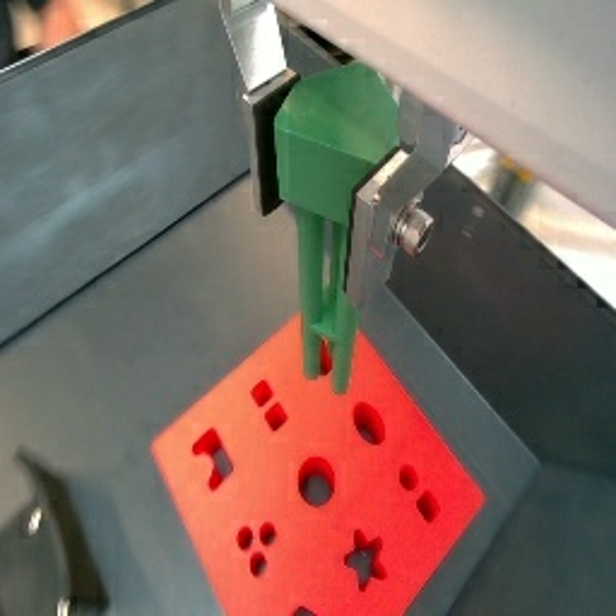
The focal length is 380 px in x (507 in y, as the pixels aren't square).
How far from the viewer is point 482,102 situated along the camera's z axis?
2.61 inches

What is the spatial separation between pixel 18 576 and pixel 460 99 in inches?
18.78

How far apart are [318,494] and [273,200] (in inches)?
11.69

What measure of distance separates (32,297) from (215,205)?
0.841 ft

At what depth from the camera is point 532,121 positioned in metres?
0.062

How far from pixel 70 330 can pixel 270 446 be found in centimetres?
29.8

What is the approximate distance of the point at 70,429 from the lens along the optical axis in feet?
1.400

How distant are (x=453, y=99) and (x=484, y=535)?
0.407m

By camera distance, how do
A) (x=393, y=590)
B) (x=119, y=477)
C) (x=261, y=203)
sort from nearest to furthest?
(x=261, y=203) < (x=393, y=590) < (x=119, y=477)

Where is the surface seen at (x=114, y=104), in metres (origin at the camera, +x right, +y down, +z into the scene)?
(-0.255, -0.209, 0.509)

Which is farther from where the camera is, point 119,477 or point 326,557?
point 119,477

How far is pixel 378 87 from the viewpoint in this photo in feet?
0.449

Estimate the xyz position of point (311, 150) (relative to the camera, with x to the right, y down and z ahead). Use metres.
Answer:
(0.004, -0.041, 0.129)

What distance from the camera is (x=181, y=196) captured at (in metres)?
0.554

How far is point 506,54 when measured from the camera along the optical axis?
6.1cm

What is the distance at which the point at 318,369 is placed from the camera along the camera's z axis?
242mm

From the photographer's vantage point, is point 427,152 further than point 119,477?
No

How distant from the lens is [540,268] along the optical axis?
1.102 ft

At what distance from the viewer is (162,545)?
0.379m

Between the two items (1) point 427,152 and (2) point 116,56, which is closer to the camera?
(1) point 427,152

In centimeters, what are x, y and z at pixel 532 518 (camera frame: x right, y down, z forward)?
(23.3, 15.9, 37.3)

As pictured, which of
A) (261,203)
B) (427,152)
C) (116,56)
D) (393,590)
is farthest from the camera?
(116,56)

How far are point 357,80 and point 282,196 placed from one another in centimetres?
4.3
